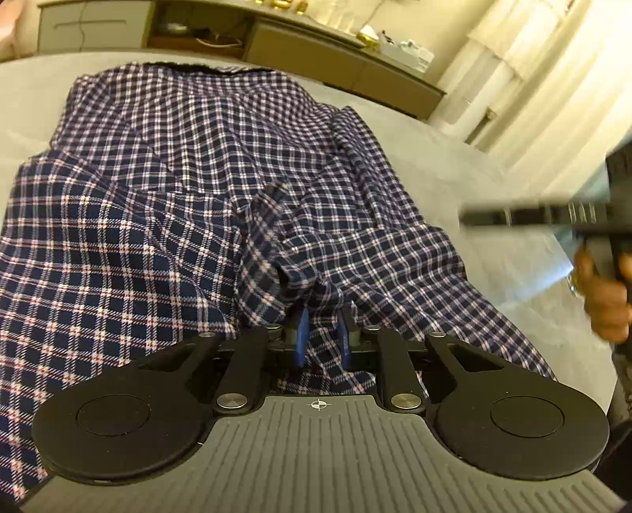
How far does the surface at (539, 134) lie from the point of view of this shot?
A. 88 centimetres
B. 223 centimetres
C. 140 centimetres
D. 56 centimetres
Answer:
C.
i need the depth for the surface at (419, 94)
A. 82 centimetres
B. 45 centimetres
C. 151 centimetres
D. 24 centimetres
Answer:
C.
So how far away from us is the surface at (466, 45) in this picture?
A. 205 centimetres
B. 143 centimetres
C. 419 centimetres
D. 293 centimetres
Answer:
B.
Figure out whether the surface at (508, 142) or the surface at (296, 17) is nearer the camera.
A. the surface at (508, 142)
B. the surface at (296, 17)
Answer:
B.
Does the gap between the lens and the surface at (523, 132) exceed 70 centimetres?
A. No
B. Yes
Answer:
B.
Q: distance between the surface at (459, 107) and the surface at (419, 94)?
A. 36 centimetres
B. 17 centimetres
C. 77 centimetres
D. 166 centimetres
Answer:
A.
